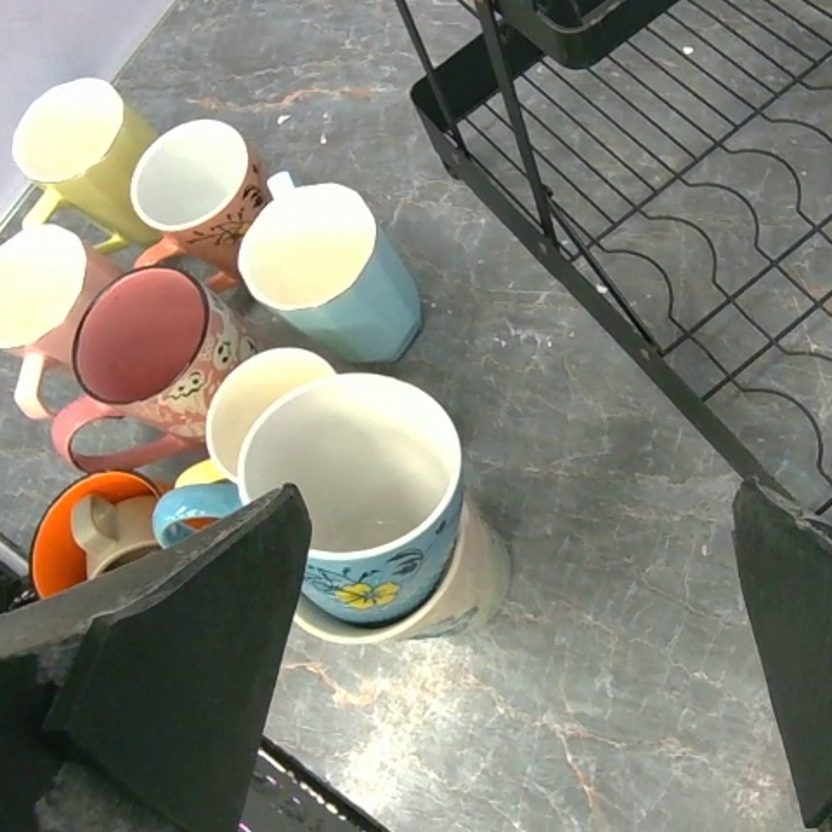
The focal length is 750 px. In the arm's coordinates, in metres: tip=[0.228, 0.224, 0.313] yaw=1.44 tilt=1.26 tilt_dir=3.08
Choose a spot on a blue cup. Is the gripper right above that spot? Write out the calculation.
Blue cup: at (323, 269)
Spot straight below the gripper: (634, 632)
Gap right in the image ≈ -0.155 m
Gap up in the image ≈ 0.187 m
Image right, in the arm's axes = (cos(yaw), sin(yaw)) = (cos(1.44), sin(1.44)) = (0.130, 0.991)
Image up, in the arm's axes = (-sin(yaw), cos(yaw)) = (-0.991, 0.130)
Move = gap right × image right + gap up × image up = -0.155 × (0.130, 0.991) + 0.187 × (-0.991, 0.130) = (-0.205, -0.129) m
Target = tip + move = (0.228, 0.224) + (-0.205, -0.129) = (0.023, 0.095) m
Distance to move = √((-0.205)² + (-0.129)²) = 0.242 m
Lined up (within 0.02 m)? 0.242 ≥ 0.02, so no
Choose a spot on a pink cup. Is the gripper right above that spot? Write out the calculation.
Pink cup: at (165, 338)
Spot straight below the gripper: (634, 632)
Gap right in the image ≈ -0.244 m
Gap up in the image ≈ 0.150 m
Image right, in the arm's axes = (cos(yaw), sin(yaw)) = (cos(1.44), sin(1.44)) = (0.130, 0.991)
Image up, in the arm's axes = (-sin(yaw), cos(yaw)) = (-0.991, 0.130)
Move = gap right × image right + gap up × image up = -0.244 × (0.130, 0.991) + 0.150 × (-0.991, 0.130) = (-0.180, -0.222) m
Target = tip + move = (0.228, 0.224) + (-0.180, -0.222) = (0.048, 0.002) m
Distance to move = √((-0.180)² + (-0.222)²) = 0.286 m
Lined up (within 0.02 m)? 0.286 ≥ 0.02, so no
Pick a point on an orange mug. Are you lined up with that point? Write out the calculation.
Orange mug: at (201, 195)
Spot straight below the gripper: (634, 632)
Gap right in the image ≈ -0.252 m
Gap up in the image ≈ 0.262 m
Image right, in the arm's axes = (cos(yaw), sin(yaw)) = (cos(1.44), sin(1.44)) = (0.130, 0.991)
Image up, in the arm's axes = (-sin(yaw), cos(yaw)) = (-0.991, 0.130)
Move = gap right × image right + gap up × image up = -0.252 × (0.130, 0.991) + 0.262 × (-0.991, 0.130) = (-0.292, -0.216) m
Target = tip + move = (0.228, 0.224) + (-0.292, -0.216) = (-0.064, 0.008) m
Distance to move = √((-0.292)² + (-0.216)²) = 0.363 m
Lined up (within 0.02 m)? 0.363 ≥ 0.02, so no
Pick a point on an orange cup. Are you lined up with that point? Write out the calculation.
Orange cup: at (58, 555)
Spot straight below the gripper: (634, 632)
Gap right in the image ≈ -0.326 m
Gap up in the image ≈ 0.041 m
Image right, in the arm's axes = (cos(yaw), sin(yaw)) = (cos(1.44), sin(1.44)) = (0.130, 0.991)
Image up, in the arm's axes = (-sin(yaw), cos(yaw)) = (-0.991, 0.130)
Move = gap right × image right + gap up × image up = -0.326 × (0.130, 0.991) + 0.041 × (-0.991, 0.130) = (-0.083, -0.318) m
Target = tip + move = (0.228, 0.224) + (-0.083, -0.318) = (0.145, -0.094) m
Distance to move = √((-0.083)² + (-0.318)²) = 0.329 m
Lined up (within 0.02 m)? 0.329 ≥ 0.02, so no
